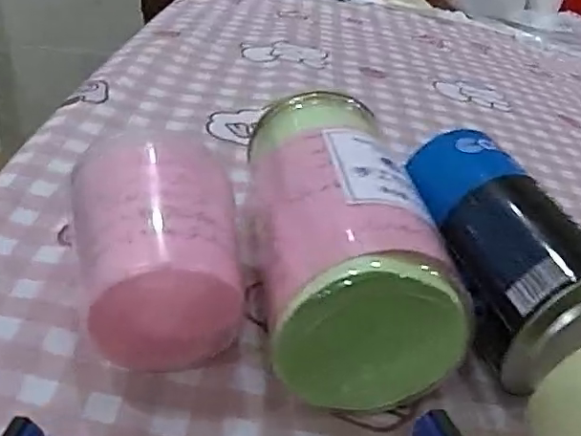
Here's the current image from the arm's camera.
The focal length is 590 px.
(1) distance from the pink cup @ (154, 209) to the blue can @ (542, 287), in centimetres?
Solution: Around 13.8 centimetres, point to point.
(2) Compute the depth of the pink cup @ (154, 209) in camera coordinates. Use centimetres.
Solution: The pink cup @ (154, 209) sits about 19.5 centimetres away.
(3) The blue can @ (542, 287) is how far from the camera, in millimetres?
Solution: The camera is 186 millimetres from the blue can @ (542, 287).
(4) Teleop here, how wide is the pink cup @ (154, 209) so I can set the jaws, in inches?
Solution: Roughly 2.1 inches.
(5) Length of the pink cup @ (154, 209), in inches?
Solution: Around 3.5 inches, longest side.
